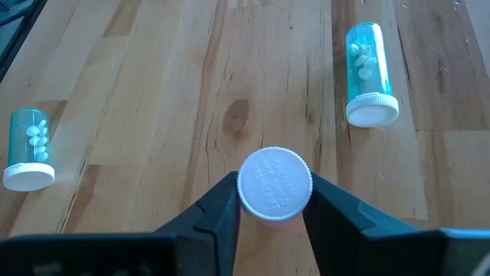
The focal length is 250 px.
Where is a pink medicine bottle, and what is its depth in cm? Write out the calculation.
Location: (275, 184)
Edges: (237, 184), (312, 184)
Size in the image = 312 - 237 = 75 px
True size: about 2.6 cm
Distance = focal length * true size / size in the image = 250 * 2.6 / 75 = 8.7 cm
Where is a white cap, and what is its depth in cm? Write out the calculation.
Location: (249, 192)
Edges: (265, 147), (284, 221)
Size in the image = sqrt((284 - 265)^2 + (221 - 147)^2) = 76 px
True size: about 2.6 cm
Distance = focal length * true size / size in the image = 250 * 2.6 / 76 = 8.6 cm
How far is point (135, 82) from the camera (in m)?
0.204
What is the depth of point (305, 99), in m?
0.165
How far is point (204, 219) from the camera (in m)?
0.064
